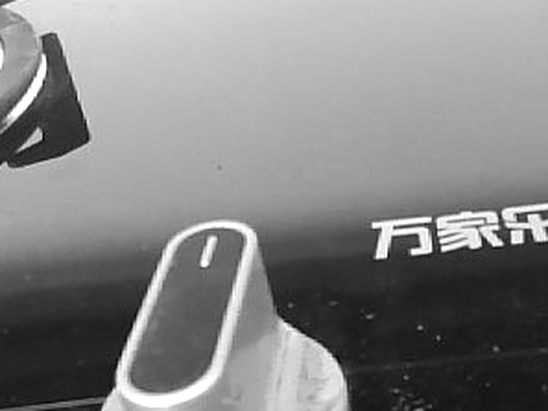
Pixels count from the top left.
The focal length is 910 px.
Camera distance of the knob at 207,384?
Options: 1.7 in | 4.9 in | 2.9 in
4.9 in
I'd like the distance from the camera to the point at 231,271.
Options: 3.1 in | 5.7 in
5.7 in
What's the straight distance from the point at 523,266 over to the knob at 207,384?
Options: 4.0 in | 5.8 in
4.0 in
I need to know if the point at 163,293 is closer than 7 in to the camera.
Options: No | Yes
Yes
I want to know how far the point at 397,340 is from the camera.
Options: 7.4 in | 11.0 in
7.4 in
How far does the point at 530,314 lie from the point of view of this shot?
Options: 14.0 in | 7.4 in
7.4 in
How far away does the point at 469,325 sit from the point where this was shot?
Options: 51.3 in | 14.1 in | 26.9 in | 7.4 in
7.4 in
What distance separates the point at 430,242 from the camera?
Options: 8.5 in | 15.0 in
8.5 in
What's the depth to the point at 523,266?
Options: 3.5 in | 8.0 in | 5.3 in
8.0 in
